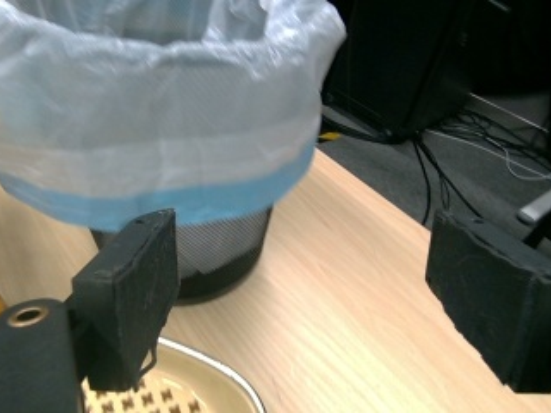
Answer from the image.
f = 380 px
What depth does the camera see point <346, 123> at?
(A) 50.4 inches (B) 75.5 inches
B
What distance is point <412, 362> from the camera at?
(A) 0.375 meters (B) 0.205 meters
A
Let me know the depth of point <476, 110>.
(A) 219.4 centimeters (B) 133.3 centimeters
A
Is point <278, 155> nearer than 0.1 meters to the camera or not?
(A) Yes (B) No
B
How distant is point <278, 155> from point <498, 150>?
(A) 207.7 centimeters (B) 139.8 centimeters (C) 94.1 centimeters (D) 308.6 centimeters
A
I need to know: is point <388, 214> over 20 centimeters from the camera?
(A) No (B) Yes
B
